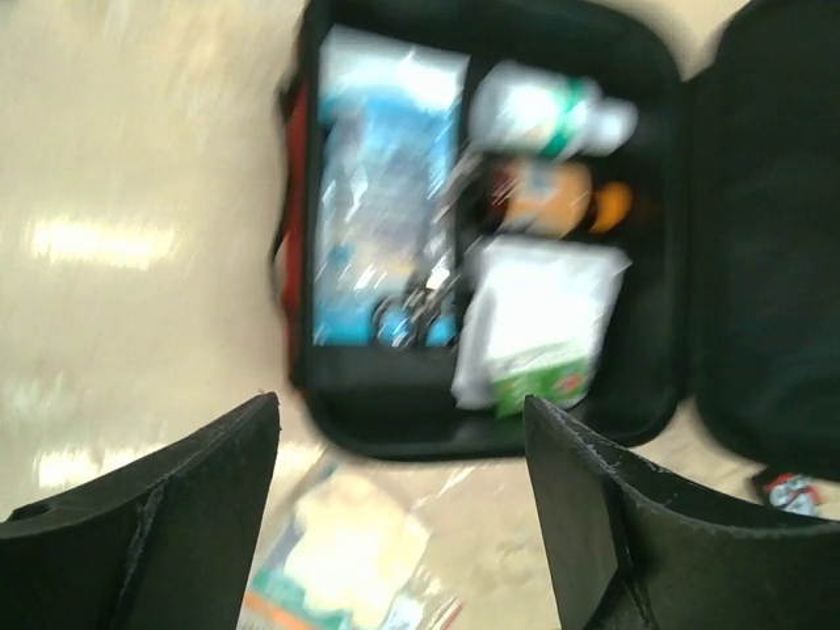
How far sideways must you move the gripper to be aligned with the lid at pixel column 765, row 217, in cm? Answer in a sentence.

With respect to the gripper tips, the lateral displacement of the lid at pixel column 765, row 217 is 18.2 centimeters right.

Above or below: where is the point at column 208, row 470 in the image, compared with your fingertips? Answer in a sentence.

In the image, the point at column 208, row 470 is below the fingertips.

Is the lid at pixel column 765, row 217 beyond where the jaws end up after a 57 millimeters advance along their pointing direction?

yes

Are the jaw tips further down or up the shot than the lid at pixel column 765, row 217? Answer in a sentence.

In the shot, the jaw tips appear further down.

